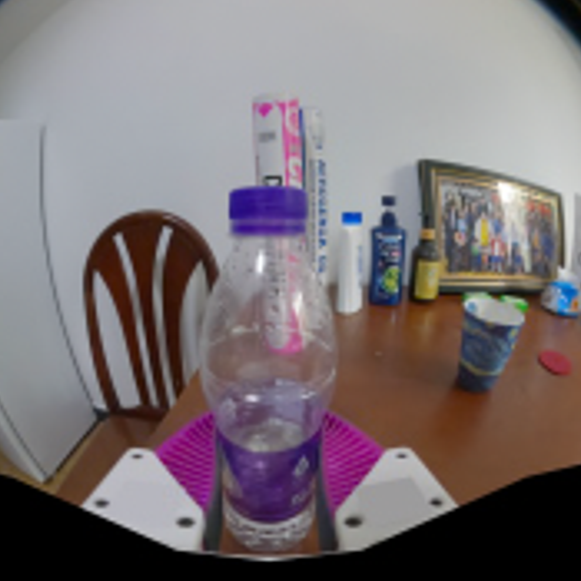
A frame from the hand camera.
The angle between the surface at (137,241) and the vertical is 2 deg.
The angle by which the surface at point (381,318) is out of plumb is 90 deg.
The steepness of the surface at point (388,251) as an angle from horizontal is 90 deg.
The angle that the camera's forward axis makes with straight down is 72 deg.
